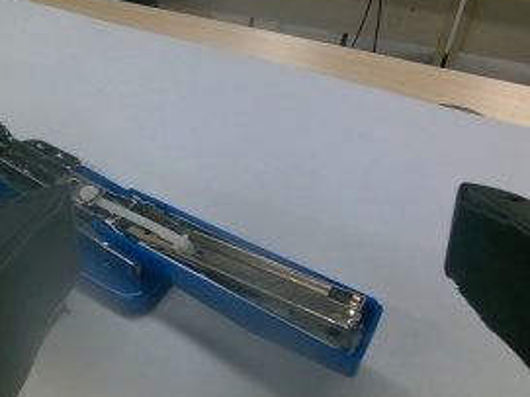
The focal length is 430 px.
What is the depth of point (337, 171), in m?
0.240
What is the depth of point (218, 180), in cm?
23.8
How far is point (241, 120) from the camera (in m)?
0.282
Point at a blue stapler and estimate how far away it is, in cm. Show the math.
Position in the image: (151, 249)
Endpoints: (132, 314), (180, 211)
Span in pixels = √((180 − 132)² + (314 − 211)²) = 114 px
Real span ≈ 4.7 cm
Distance = focal length × real span / span in pixels = 430 × 4.7 / 114 = 17.7 cm
